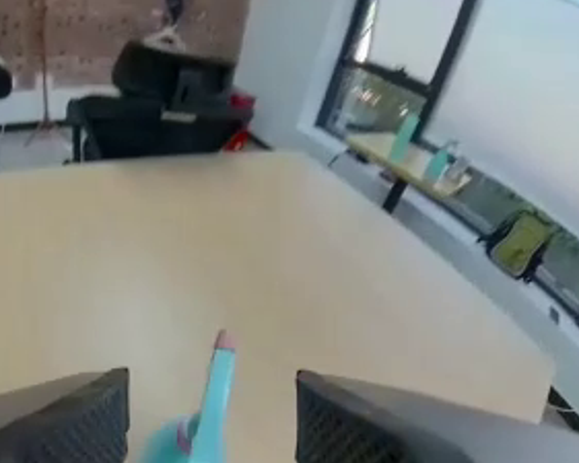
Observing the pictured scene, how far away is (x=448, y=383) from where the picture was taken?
506 mm

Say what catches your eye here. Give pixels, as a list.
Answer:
- bottle [184, 457]

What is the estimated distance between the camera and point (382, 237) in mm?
822

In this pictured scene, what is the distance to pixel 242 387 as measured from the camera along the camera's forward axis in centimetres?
37.9

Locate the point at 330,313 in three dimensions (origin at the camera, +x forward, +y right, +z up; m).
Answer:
(0.545, 0.074, -0.142)

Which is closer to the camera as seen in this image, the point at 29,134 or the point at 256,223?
the point at 256,223

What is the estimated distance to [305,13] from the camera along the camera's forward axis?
2.471 m

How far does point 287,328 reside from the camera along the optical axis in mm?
484

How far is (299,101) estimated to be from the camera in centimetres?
277.1

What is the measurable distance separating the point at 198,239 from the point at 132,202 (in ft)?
0.559

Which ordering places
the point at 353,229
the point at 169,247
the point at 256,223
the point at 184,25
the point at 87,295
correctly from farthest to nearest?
the point at 184,25 → the point at 353,229 → the point at 256,223 → the point at 169,247 → the point at 87,295

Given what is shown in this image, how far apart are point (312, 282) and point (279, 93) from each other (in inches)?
107.85

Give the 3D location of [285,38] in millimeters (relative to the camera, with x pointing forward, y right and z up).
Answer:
(2689, 33, 1817)

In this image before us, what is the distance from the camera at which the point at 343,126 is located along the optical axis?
297.7cm

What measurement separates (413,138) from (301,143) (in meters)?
0.965

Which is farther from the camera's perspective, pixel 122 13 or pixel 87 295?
pixel 122 13

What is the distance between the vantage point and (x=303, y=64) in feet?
8.647

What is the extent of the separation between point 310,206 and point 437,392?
1.662 feet
